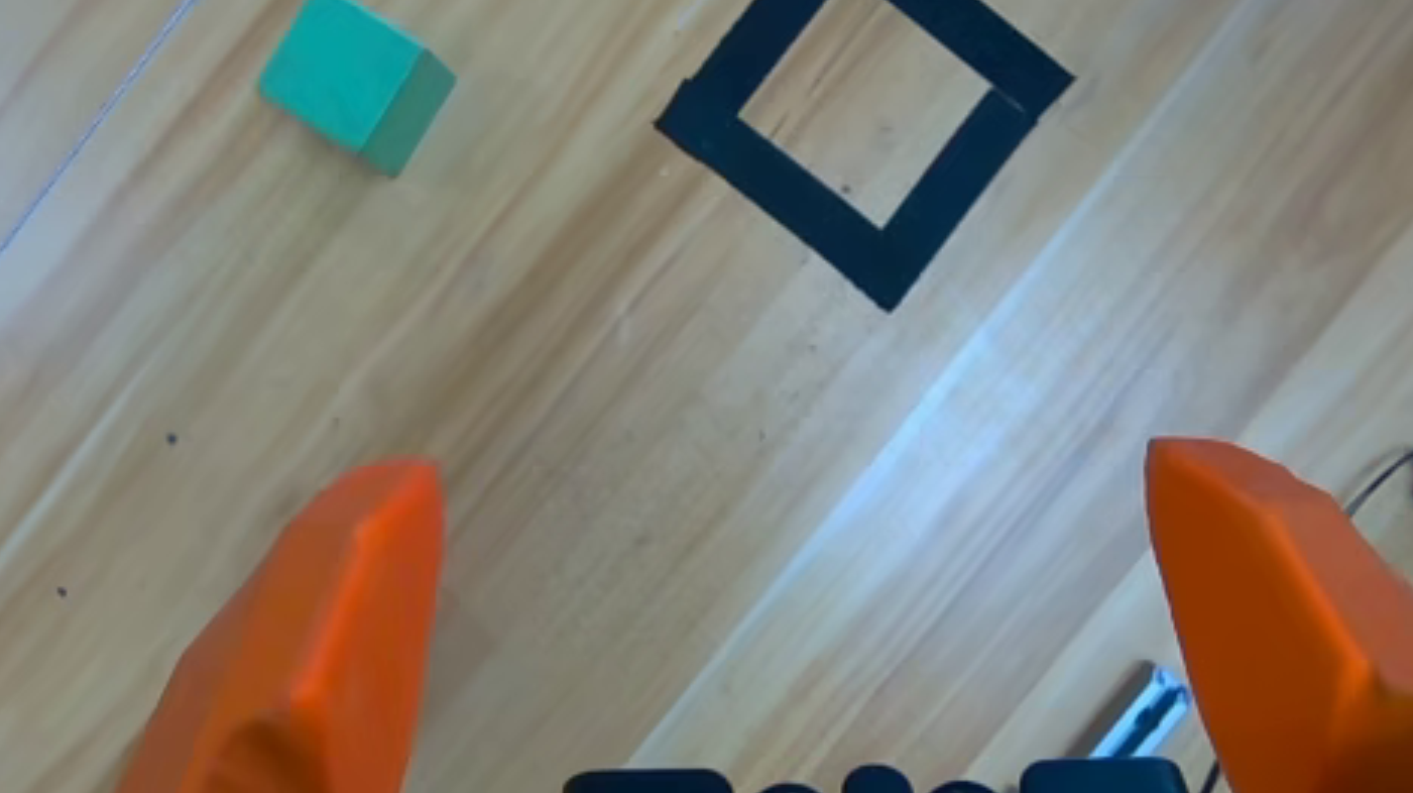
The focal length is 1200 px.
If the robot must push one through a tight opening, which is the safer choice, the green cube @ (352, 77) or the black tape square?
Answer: the green cube
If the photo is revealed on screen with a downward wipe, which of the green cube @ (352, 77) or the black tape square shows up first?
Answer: the green cube
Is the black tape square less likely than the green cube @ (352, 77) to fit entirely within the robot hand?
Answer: yes
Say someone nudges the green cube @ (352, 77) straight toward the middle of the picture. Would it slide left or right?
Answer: right
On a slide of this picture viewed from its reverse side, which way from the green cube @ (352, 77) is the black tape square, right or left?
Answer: left
